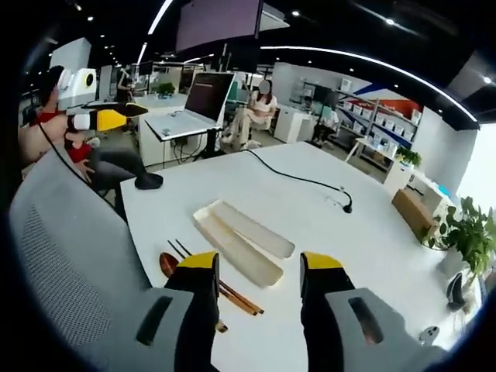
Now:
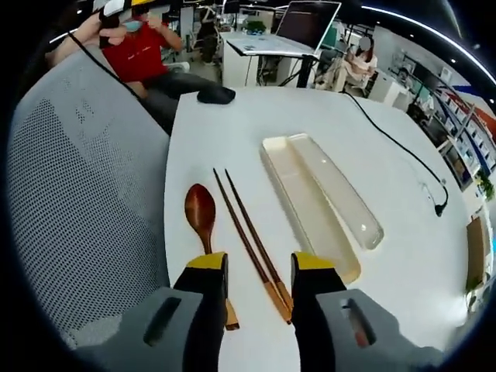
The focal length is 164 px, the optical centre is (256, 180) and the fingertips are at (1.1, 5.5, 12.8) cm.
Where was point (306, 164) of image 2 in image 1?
[225, 222]
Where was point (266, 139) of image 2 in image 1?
[194, 213]
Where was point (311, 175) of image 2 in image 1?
[230, 228]
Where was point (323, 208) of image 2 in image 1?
[246, 246]
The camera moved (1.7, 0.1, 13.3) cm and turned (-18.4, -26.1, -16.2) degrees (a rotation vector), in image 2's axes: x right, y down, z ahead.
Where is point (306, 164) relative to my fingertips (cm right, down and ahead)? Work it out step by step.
Same point in image 1: (225, 222)
Lens distortion: small
Corrected for the turn = (225, 222) rotated by (18.4, 26.1, 16.2) degrees = (298, 169)
Disparity in x = 298 - 306 = -8 px, too small to triangulate
Depth ≈ 24.7 cm
Right of the camera ≈ 7.8 cm
Down from the camera ≈ -2.5 cm
Offset = (right, down, depth) - fingertips = (7.8, -2.5, 24.7) - (1.1, 5.5, 12.8) = (6.7, -8.0, 11.9) cm
If I closed now, would that point be between the fingertips? no
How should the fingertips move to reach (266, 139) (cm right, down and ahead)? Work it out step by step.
Same point in image 1: (194, 213)
Lens distortion: too large to triangulate
Depth ≈ 25.9 cm
Right of the camera = (x - centre x) × depth / focal length = (266 - 256) × 25.9 / 164 = 1.6 cm
Down from the camera = (y - centre y) × depth / focal length = (139 - 180) × 25.9 / 164 = -6.5 cm
Offset = (right, down, depth) - fingertips = (1.6, -6.5, 25.9) - (1.1, 5.5, 12.8) = (0.5, -12.0, 13.1) cm
If I closed now, would that point be between the fingertips? no
